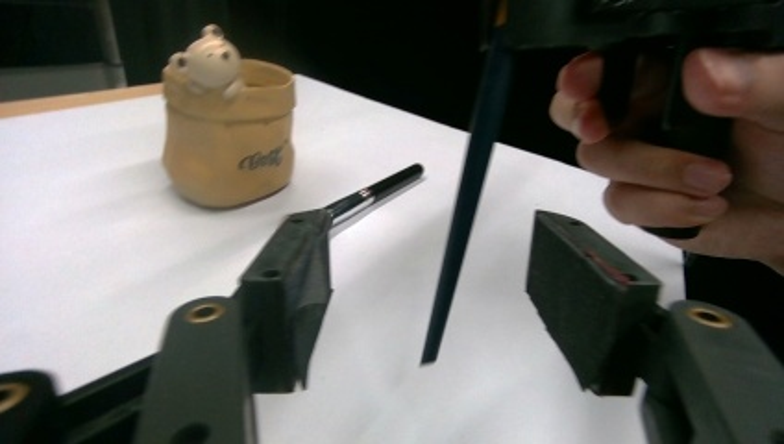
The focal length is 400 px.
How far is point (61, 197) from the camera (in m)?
0.247
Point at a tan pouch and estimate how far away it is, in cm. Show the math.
Position in the image: (226, 150)
Opposite edges: (167, 133), (291, 133)
Size in pixels = 291 − 167 = 124 px
True size ≈ 7.3 cm
Distance = focal length × true size / size in pixels = 400 × 7.3 / 124 = 23.5 cm
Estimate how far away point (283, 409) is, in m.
0.157
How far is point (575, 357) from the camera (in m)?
0.082
